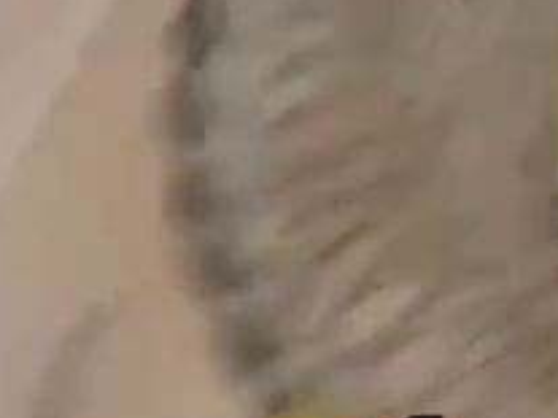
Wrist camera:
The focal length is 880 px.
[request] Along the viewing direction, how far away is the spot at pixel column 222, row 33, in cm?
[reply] That's 28.5cm.
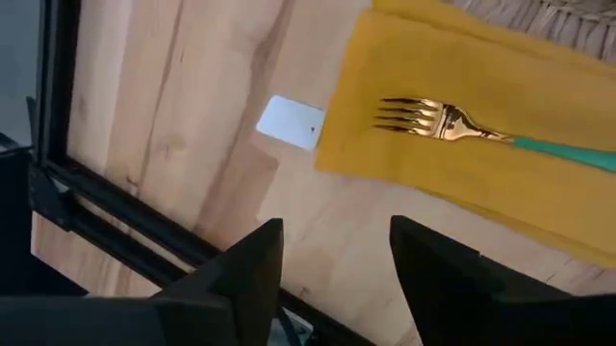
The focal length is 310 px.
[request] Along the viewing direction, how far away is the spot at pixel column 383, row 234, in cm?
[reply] That's 27.0cm.
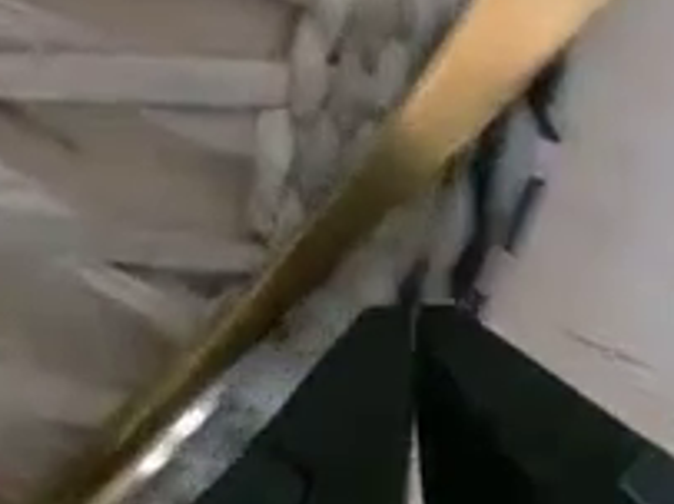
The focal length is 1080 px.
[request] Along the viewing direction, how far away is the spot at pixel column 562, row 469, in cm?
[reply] That's 7.1cm.
